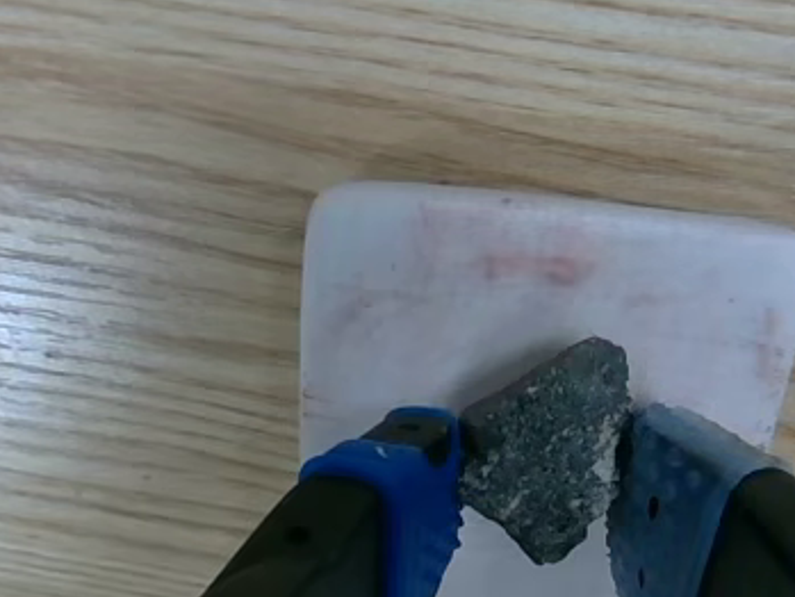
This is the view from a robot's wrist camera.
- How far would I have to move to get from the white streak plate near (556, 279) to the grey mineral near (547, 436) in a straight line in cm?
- 2.5 cm
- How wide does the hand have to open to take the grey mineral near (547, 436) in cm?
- 2.2 cm
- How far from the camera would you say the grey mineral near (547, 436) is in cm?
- 12.9 cm
